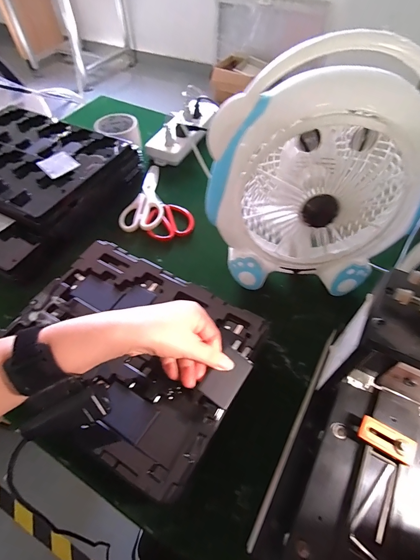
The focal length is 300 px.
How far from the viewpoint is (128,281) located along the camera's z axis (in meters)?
0.400

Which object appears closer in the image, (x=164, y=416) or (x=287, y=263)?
(x=164, y=416)

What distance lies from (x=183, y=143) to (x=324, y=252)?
39.1 centimetres

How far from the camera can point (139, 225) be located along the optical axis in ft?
1.730

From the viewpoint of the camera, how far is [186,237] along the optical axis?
0.526 metres

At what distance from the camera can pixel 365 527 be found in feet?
0.665

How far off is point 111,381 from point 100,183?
0.353 meters

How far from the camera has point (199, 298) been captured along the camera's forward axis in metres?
0.384

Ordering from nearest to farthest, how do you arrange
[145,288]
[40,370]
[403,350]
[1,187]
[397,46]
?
[403,350] < [40,370] < [397,46] < [145,288] < [1,187]

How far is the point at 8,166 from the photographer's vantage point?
54.4cm

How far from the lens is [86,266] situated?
16.28 inches

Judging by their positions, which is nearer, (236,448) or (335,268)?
(236,448)

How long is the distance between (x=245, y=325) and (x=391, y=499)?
20.3cm

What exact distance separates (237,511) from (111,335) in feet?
0.731

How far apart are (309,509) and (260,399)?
15.0 cm

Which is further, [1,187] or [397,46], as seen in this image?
[1,187]

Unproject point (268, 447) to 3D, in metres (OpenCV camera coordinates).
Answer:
(0.066, 0.191, 0.325)

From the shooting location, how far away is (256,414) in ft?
1.145

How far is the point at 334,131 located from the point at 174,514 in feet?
1.570

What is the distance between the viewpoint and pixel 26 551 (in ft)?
2.449

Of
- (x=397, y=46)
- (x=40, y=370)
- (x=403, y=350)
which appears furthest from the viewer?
(x=397, y=46)

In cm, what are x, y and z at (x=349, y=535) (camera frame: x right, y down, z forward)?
(9.9, 18.1, 19.9)

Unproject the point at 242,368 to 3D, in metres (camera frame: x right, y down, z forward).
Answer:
(0.036, 0.098, 0.319)
